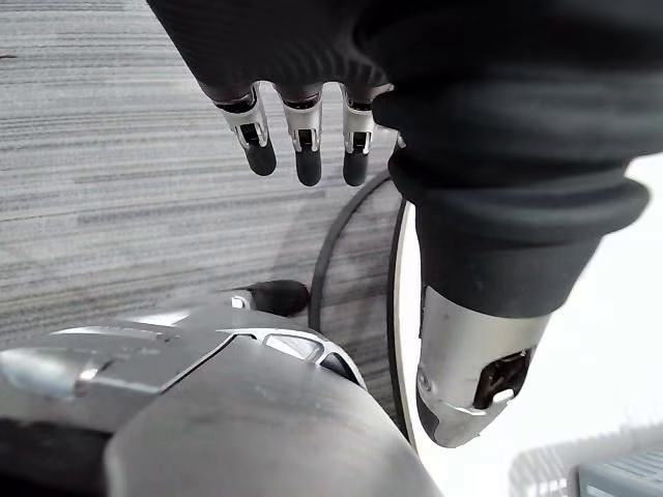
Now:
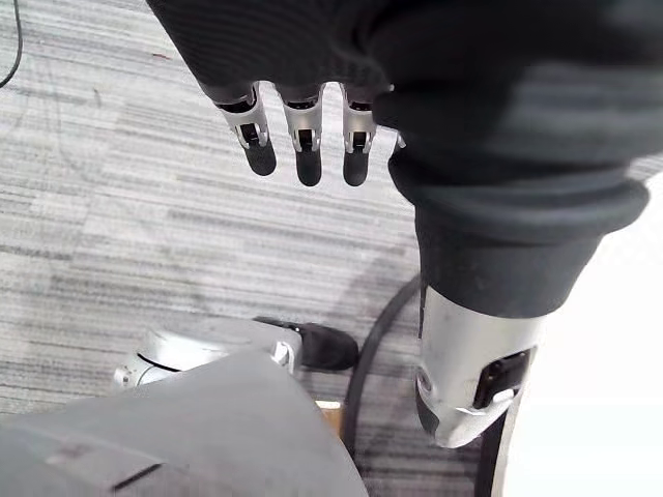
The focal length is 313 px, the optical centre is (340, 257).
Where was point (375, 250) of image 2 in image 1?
[298, 199]
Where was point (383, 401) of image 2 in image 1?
[341, 324]
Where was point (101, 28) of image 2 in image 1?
out of view
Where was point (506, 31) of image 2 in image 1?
on the gripper
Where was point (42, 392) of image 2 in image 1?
hidden
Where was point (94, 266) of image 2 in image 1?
[24, 293]
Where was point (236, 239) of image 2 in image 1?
[160, 226]
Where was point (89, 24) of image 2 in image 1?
out of view
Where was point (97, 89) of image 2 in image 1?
out of view
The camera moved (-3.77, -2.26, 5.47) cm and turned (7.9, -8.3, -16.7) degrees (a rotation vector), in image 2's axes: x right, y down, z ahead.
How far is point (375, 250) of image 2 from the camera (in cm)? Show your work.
Match in image 1: (298, 199)
Lens distortion: small
With the camera's turn undone = (298, 199) rotated by (-7.9, 8.3, 16.7) degrees = (355, 240)
Parallax in x = 355 - 375 = -20 px
Pixels from centre = 355 - 340 = 15 px
Depth = (focal length * move right - pixels from centre * move ahead) / parallax = (313 * (-3.77) - 15 * 5.47) / (-20) = (-1180.01 - 82.05) / (-20) = -1262.06 / (-20) = 63.1 cm
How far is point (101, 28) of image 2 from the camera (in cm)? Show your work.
Match in image 1: out of view, so can't triangulate
Depth ~ 60.9 cm
